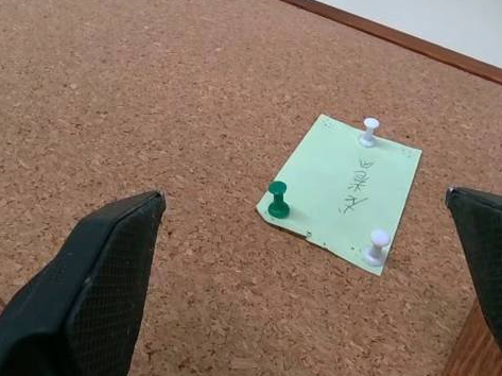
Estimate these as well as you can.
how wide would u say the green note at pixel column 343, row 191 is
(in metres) 0.051 meters.
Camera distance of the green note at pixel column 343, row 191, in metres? 0.169 meters.
